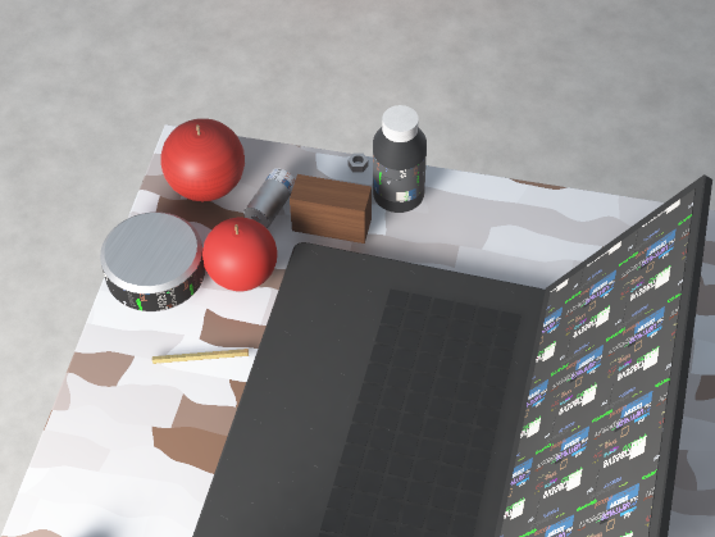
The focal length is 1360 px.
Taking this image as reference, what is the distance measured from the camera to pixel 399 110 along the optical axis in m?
1.144

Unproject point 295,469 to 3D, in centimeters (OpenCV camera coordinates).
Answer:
(-4.7, 15.4, 104.0)

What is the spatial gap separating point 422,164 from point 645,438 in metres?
0.373

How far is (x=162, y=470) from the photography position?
3.460ft

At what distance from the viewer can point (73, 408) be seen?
1.089m

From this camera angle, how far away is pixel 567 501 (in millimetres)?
932

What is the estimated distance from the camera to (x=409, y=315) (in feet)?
3.682

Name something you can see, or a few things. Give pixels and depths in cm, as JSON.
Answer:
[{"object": "can", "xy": [153, 262], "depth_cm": 113.0}, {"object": "block", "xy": [331, 208], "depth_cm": 115.4}, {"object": "bottle", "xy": [399, 160], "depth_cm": 114.8}]

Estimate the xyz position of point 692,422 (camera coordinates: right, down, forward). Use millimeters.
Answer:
(266, 122, 1075)

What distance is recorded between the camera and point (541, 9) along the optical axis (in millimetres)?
2622

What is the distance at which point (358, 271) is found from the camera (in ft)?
3.777

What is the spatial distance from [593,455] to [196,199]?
0.440m

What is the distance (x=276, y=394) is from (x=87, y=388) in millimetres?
154

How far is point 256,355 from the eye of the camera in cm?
110.3
